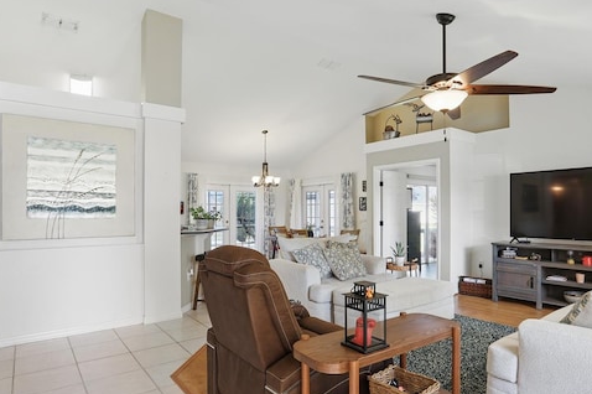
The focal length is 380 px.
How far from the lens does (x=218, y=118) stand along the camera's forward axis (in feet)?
23.4

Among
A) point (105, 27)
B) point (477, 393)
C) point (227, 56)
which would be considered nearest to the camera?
point (477, 393)

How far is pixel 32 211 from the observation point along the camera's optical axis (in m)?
3.64

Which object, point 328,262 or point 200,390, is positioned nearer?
point 200,390

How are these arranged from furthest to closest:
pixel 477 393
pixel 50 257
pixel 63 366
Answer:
pixel 50 257, pixel 63 366, pixel 477 393

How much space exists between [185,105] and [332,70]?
2.58 metres

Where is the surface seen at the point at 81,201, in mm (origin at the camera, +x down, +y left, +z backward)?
(51, 2146, -3869)

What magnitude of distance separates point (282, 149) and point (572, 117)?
546 centimetres

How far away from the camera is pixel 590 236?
4.45 m

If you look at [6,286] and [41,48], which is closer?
[6,286]

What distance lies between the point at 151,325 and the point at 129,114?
227 centimetres

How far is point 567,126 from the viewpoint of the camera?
494 cm

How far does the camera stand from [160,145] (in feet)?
14.0

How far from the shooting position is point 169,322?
416 cm

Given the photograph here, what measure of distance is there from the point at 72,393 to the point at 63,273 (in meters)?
1.54

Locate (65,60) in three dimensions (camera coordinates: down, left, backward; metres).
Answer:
(-1.90, 3.22, -5.53)

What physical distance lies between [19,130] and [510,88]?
435 centimetres

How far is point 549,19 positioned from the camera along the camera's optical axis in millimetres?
2758

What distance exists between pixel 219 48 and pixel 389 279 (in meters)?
3.90

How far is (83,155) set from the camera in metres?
3.90

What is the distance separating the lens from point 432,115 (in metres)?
6.44

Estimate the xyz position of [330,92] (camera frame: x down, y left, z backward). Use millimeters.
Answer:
(-1935, -643, -7138)
